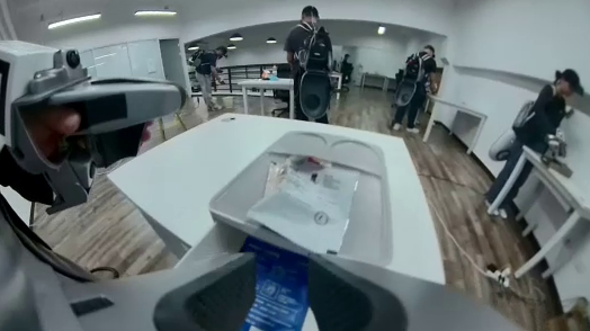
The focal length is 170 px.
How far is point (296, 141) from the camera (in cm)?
31.4
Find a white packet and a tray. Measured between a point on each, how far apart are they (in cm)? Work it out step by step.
White packet: pixel (309, 206), depth ~ 16.6 cm
Tray: pixel (372, 215), depth ~ 16.8 cm
Difference in the image plane ~ 7.1 cm
Depth difference = 16.8 - 16.6 = 0.2 cm
Distance = sqrt(difference in the image plane**2 + depth difference**2) = sqrt(7.1**2 + 0.2**2) = 7.1 cm
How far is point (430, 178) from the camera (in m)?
1.563
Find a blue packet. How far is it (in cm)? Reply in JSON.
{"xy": [275, 302], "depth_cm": 15.1}
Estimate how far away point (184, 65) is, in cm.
491.1
